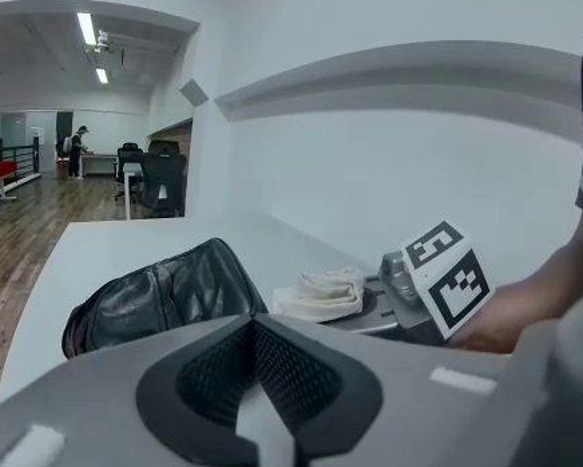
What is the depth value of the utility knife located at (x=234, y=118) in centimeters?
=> Not visible.
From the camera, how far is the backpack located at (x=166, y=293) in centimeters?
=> 30.7
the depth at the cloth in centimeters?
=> 19.5
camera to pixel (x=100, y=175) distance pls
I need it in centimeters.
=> 372.2
